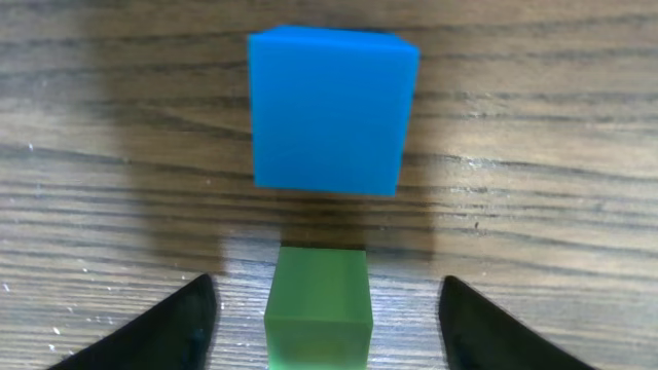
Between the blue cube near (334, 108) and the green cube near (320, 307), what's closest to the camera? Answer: The blue cube.
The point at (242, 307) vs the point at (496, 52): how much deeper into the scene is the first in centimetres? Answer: 4.0 centimeters.
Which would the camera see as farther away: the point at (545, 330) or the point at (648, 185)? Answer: The point at (545, 330).
